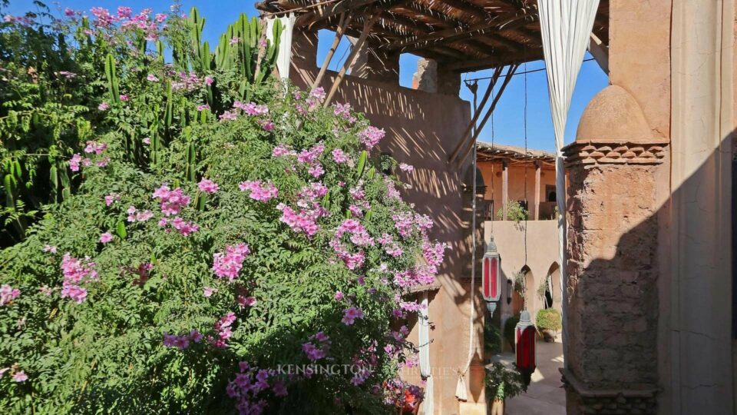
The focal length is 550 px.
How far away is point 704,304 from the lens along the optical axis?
13.0 ft

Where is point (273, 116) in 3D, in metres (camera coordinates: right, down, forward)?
(-0.80, -0.76, 4.62)

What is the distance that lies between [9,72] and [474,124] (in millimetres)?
7370

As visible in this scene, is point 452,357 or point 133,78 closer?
point 133,78

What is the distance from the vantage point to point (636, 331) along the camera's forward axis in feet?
13.4

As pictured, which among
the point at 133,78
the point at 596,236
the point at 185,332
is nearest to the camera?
the point at 185,332

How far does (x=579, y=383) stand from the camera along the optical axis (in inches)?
163

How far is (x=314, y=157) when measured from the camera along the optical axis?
436 cm

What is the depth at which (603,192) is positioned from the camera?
4.09 meters

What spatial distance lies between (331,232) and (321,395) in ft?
3.88

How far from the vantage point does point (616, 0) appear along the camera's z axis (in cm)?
433

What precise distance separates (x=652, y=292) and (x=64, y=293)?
13.5ft

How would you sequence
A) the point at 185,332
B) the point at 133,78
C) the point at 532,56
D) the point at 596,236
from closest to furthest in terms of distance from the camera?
the point at 185,332
the point at 596,236
the point at 133,78
the point at 532,56

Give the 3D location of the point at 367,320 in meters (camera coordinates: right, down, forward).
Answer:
(-0.01, 0.84, 4.12)

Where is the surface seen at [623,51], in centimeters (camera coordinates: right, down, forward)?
(200, -122, 430)

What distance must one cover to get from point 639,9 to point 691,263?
200 centimetres

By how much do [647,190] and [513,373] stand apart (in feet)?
24.1

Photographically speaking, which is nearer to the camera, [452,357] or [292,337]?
[292,337]

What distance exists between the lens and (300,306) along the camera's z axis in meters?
3.69

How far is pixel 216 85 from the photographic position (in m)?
5.29

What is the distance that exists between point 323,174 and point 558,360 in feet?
40.0

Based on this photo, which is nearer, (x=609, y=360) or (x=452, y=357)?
(x=609, y=360)

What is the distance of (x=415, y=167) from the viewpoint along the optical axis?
30.0 ft
